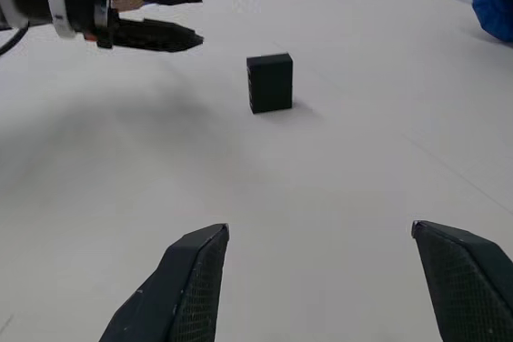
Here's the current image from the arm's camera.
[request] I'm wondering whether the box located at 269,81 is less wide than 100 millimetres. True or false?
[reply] True
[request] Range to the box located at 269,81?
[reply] 35.7 centimetres
